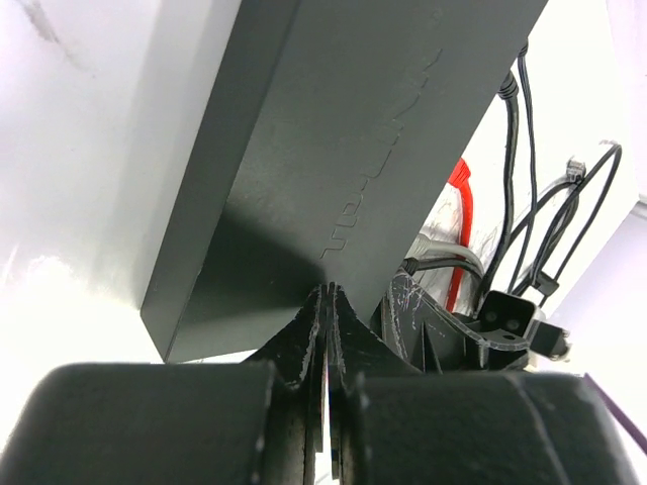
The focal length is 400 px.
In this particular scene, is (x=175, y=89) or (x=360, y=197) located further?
(x=360, y=197)

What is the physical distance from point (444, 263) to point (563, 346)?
11.1cm

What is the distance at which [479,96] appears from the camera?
5.81 inches

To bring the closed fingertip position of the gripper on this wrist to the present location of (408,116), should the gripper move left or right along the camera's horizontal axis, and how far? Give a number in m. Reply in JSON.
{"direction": "right", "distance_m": 0.027}

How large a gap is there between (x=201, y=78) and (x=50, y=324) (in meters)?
0.086

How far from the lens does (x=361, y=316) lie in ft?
0.596

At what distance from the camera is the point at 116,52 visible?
9.3 centimetres

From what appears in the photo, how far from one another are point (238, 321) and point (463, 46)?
115 mm

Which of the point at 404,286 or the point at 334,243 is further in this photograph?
the point at 404,286

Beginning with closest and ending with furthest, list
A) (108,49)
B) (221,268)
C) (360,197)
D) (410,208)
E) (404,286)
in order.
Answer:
(108,49)
(221,268)
(360,197)
(410,208)
(404,286)

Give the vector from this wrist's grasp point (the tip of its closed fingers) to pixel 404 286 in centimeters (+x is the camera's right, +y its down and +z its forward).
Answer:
(3.8, 0.2, 4.3)

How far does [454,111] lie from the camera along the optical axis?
0.467ft

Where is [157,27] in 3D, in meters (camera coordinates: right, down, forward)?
(-0.042, -0.053, 0.095)

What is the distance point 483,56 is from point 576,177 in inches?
10.89

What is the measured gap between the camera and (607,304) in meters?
0.668

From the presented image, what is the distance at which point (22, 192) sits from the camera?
0.096m

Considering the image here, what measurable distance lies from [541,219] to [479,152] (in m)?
0.172

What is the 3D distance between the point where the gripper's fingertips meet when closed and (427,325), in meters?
0.080

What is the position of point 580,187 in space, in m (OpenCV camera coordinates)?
(0.233, -0.053, 0.364)

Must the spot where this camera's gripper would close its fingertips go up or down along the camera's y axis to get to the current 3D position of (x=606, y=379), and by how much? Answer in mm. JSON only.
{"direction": "down", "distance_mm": 208}

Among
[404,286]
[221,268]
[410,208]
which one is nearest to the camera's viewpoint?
[221,268]

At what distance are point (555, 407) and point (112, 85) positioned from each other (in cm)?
10.9

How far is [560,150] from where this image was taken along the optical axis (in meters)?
0.297

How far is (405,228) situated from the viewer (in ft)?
0.544

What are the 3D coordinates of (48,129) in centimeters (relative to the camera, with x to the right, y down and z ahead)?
(-6.6, -2.7, 9.2)

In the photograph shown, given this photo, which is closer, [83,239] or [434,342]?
[83,239]

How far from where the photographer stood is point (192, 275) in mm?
111
